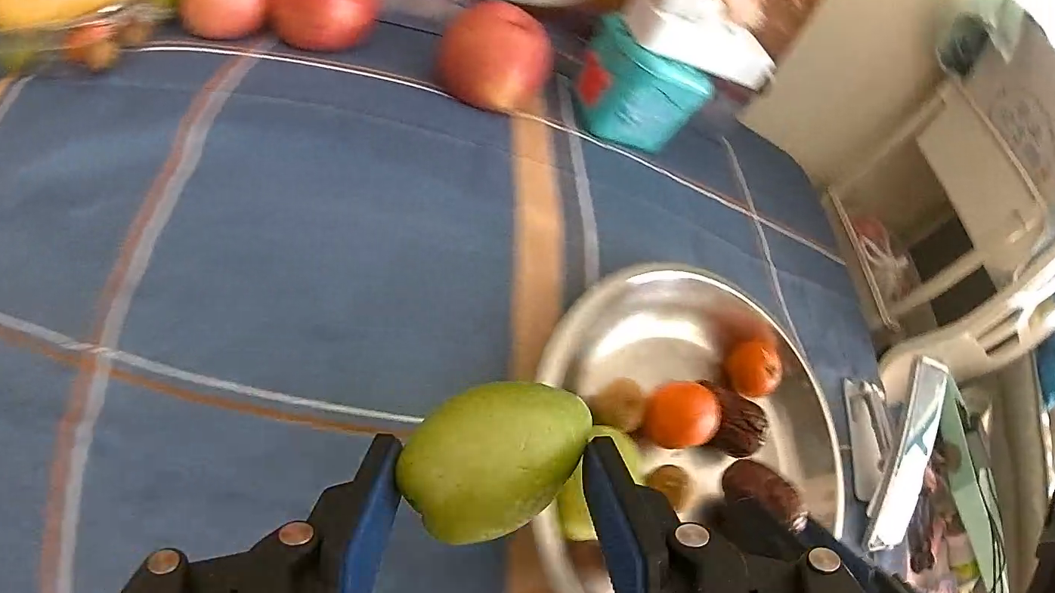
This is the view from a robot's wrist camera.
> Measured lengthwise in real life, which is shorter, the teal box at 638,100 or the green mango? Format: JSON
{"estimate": "green mango"}
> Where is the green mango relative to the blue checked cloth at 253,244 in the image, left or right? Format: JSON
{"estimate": "right"}
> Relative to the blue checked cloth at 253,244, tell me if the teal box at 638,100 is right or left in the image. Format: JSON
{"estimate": "right"}
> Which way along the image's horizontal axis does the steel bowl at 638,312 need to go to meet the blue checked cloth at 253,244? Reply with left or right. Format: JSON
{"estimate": "left"}
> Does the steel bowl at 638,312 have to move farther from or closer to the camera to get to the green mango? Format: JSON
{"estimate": "closer"}
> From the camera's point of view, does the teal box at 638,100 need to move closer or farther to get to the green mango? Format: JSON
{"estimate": "closer"}
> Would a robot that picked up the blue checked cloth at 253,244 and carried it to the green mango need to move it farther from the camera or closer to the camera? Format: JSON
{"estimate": "closer"}
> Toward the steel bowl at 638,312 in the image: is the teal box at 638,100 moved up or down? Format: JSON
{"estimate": "down"}
